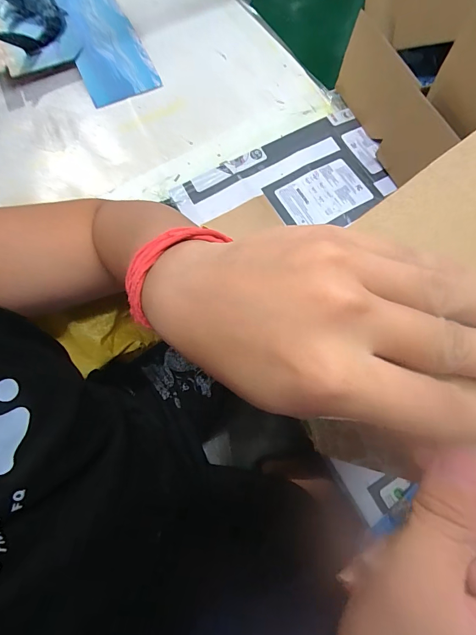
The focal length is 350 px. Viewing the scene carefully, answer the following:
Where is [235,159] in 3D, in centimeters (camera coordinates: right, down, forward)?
(-0.3, -25.6, 55.6)

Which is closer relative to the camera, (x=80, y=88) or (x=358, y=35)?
(x=358, y=35)

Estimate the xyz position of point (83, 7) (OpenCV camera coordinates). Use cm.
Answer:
(-32.5, -65.0, 70.4)

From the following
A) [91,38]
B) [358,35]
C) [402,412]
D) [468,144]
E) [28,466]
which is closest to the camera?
[402,412]

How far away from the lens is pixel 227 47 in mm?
655

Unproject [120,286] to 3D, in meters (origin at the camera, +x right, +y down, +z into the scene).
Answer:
(-0.107, -0.029, 0.320)

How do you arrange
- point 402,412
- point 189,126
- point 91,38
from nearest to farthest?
point 402,412
point 189,126
point 91,38

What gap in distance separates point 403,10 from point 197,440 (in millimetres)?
751

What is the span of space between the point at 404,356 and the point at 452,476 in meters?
0.049

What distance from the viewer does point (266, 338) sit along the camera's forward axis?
0.121 m

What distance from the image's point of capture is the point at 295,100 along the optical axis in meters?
0.591

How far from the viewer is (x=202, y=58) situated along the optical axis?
0.690 meters

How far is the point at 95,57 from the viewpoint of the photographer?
648 mm

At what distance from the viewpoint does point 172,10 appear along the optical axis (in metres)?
0.762

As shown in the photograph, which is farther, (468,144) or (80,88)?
(80,88)

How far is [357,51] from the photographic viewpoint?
0.525 meters

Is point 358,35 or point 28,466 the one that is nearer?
point 28,466

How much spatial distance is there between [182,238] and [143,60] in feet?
2.181

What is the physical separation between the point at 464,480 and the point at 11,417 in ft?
0.894

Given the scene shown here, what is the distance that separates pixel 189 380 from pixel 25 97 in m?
0.618

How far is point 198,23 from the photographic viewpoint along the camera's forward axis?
2.394ft

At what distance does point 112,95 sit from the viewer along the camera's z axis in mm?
644

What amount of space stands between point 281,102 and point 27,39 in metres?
0.499
